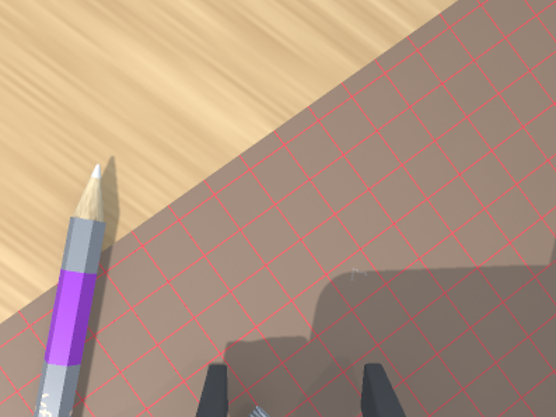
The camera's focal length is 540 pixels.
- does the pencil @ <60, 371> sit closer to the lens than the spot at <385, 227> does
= Yes.
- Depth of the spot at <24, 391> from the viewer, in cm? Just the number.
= 14.1
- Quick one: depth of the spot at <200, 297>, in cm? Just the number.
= 14.7
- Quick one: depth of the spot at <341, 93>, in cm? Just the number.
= 15.6
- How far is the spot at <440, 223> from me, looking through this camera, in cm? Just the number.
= 15.6
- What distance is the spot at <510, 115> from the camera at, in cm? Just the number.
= 16.1
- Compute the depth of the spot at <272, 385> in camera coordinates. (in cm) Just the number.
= 14.7
